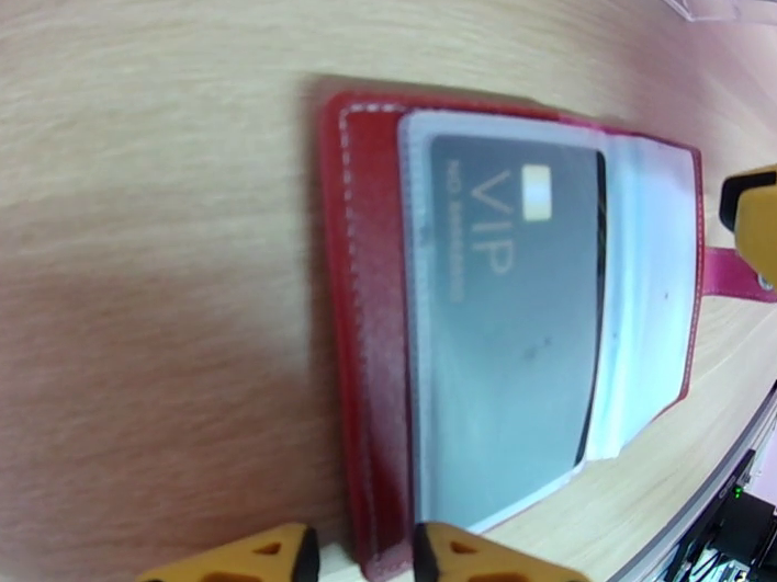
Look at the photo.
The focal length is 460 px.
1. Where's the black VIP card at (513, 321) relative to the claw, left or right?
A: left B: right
B
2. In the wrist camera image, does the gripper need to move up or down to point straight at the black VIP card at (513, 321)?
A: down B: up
B
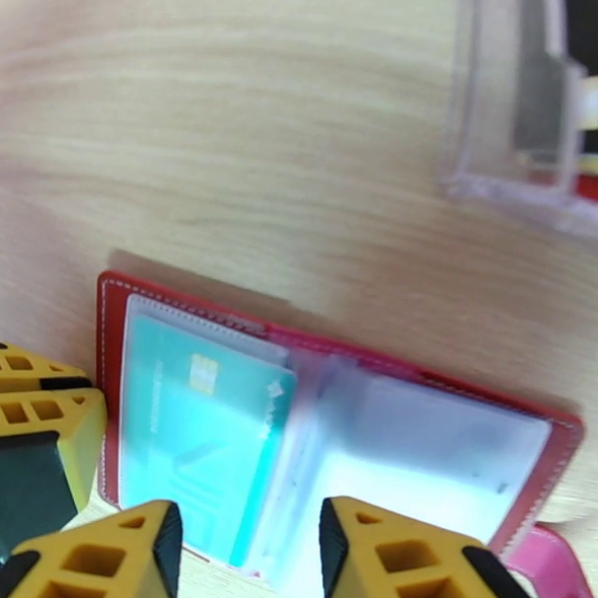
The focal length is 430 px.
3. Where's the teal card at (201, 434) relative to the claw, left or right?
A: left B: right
A
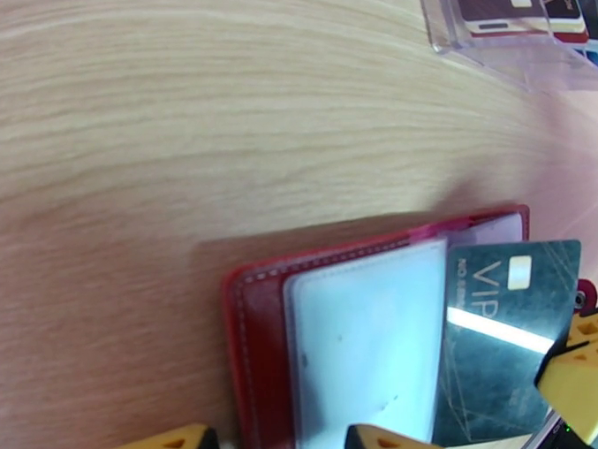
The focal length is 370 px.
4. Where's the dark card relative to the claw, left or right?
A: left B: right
B
